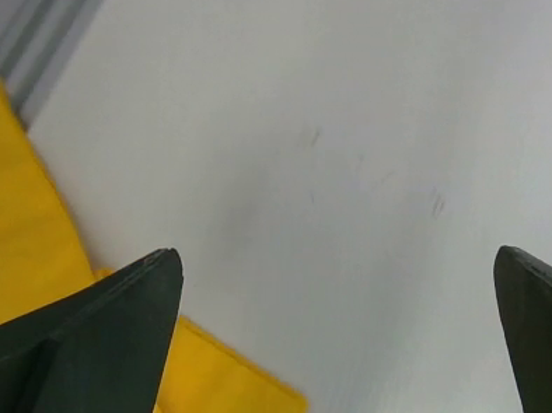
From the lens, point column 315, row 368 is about 11.9 inches away.
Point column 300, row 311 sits 12.2 inches from the camera.
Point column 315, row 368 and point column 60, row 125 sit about 8.3 inches from each other.
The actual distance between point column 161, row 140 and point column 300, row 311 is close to 5.2 inches.
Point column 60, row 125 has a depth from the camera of 13.6 inches.
